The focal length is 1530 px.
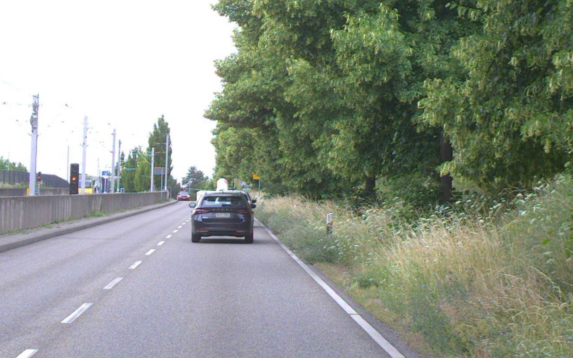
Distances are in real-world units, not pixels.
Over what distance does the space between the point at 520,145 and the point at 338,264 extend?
1436cm

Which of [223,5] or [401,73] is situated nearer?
[401,73]

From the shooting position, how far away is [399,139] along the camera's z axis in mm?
30718

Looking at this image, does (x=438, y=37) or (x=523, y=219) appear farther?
(x=438, y=37)

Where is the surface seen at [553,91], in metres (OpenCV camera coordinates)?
(2.65, -0.86, 15.30)

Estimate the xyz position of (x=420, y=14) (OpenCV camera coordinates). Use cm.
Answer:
(246, -302, 2837)

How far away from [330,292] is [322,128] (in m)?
19.6

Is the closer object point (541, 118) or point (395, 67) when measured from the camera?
point (541, 118)

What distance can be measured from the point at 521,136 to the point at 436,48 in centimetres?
1164

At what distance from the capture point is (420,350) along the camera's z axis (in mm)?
14997

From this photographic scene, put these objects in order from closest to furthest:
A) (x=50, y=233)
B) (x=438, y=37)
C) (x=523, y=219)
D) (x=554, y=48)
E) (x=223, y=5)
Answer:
(x=554, y=48) < (x=523, y=219) < (x=438, y=37) < (x=50, y=233) < (x=223, y=5)

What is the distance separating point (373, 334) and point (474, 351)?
2.60 metres

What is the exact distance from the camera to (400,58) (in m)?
26.1

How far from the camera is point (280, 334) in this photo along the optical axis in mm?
16307

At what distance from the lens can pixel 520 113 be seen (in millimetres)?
15439

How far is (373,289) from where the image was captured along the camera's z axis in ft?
76.8

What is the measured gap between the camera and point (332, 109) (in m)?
41.5

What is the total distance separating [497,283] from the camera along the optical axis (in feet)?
55.2

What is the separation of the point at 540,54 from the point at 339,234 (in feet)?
59.9

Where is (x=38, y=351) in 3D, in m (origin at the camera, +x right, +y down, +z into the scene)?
(-2.32, 1.61, 14.29)

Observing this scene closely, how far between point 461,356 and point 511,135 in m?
3.09

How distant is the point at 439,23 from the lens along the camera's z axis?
2822cm

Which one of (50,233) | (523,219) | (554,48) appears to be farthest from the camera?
(50,233)
